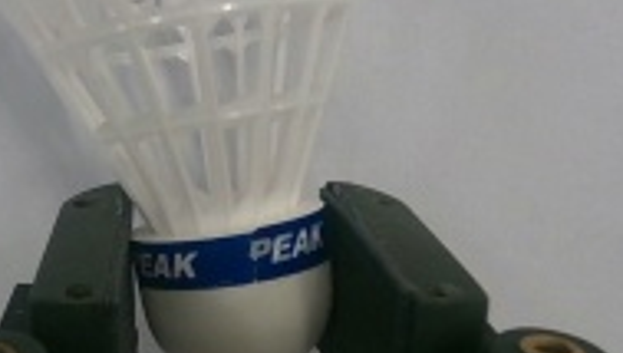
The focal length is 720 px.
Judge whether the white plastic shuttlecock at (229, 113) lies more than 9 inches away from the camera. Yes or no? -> No.
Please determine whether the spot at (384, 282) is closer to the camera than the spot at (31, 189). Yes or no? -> Yes.
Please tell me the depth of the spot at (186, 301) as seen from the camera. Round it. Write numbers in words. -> Four inches.
